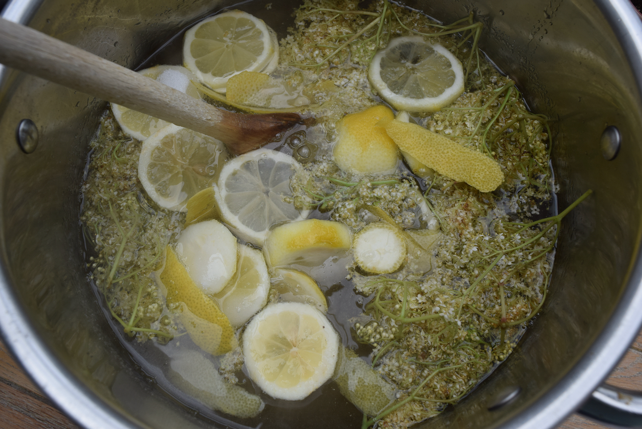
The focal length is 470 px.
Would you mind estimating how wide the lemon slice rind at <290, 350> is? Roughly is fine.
approximately 2 inches
